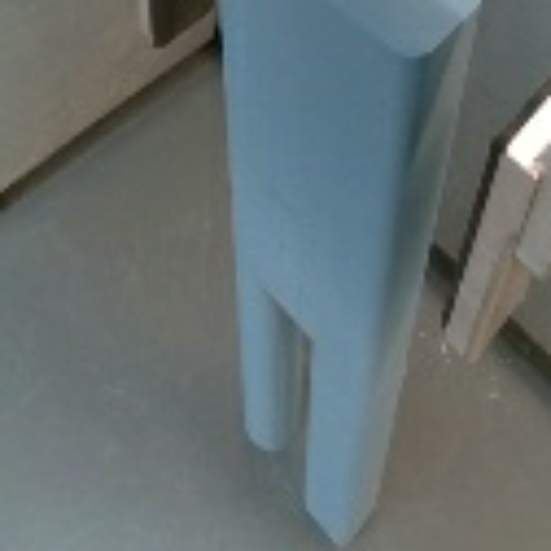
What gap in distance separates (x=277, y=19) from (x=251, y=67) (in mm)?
14

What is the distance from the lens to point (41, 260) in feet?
0.912

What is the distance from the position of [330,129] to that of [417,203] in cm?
1.9

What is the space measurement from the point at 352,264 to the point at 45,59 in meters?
0.199

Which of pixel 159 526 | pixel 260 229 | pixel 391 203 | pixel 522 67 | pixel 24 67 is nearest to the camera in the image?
pixel 391 203

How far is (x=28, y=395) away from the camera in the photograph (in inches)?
9.81

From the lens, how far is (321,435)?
19.1cm

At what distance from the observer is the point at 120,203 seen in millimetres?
292

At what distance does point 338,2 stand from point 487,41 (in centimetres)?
16.7

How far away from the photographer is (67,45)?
29.5cm

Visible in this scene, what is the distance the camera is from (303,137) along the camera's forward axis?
135mm

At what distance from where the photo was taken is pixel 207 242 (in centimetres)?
28.2

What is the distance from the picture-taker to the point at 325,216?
14.1 cm

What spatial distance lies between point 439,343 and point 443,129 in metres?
0.147

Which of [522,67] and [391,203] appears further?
[522,67]

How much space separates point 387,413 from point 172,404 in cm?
9.4

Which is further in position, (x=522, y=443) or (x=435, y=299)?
(x=435, y=299)

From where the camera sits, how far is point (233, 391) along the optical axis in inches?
9.85

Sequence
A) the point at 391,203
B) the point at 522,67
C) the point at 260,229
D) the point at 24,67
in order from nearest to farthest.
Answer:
the point at 391,203 → the point at 260,229 → the point at 522,67 → the point at 24,67

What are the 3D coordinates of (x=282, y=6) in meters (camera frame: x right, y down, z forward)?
(0.001, -0.036, 0.122)

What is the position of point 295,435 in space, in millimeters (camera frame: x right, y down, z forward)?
(7, 42, 240)

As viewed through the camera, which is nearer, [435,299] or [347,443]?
[347,443]

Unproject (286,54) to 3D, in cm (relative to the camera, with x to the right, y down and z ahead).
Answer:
(0.2, -3.1, 12.7)
